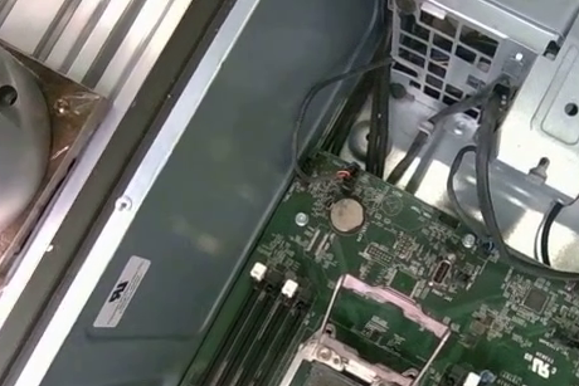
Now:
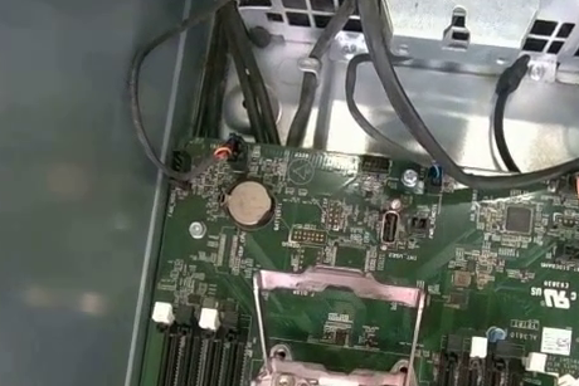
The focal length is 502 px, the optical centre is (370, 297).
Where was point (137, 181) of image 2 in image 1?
[276, 172]
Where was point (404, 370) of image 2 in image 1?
[412, 377]
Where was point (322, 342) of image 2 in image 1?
[361, 334]
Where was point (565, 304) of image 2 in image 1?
[545, 374]
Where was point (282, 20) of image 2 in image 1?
[419, 88]
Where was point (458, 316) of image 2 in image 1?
[465, 353]
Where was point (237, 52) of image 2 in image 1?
[377, 97]
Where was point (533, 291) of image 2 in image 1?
[526, 355]
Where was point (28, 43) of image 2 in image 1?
[266, 83]
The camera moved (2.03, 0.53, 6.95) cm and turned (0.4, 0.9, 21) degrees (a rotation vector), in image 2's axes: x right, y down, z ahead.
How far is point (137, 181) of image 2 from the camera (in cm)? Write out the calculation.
Same point in image 1: (276, 172)
Lens distortion: small
Without the rotation = (276, 172) rotated by (-0.4, -0.9, -21) degrees = (230, 219)
Disparity in x = 230 − 137 = 93 px
Pixels from centre = 230 − 370 = -140 px
Depth = (focal length × move right − pixels from centre × move ahead) / disparity = (502 × 2.03 − (-140) × 6.95) / 93 = (1019.06 − (-973)) / 93 = 1992.06 / 93 = 21.4 cm
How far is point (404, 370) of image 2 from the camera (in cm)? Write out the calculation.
Same point in image 1: (412, 377)
Lens distortion: small
Without the rotation = (412, 377) rotated by (-0.4, -0.9, -21) degrees = (431, 361)
Disparity in x = 431 − 404 = 27 px
Pixels from centre = 431 − 370 = 61 px
Depth = (focal length × move right − pixels from centre × move ahead) / disparity = (502 × 2.03 − 61 × 6.95) / 27 = (1019.06 − 423.95) / 27 = 595.11 / 27 = 22.0 cm
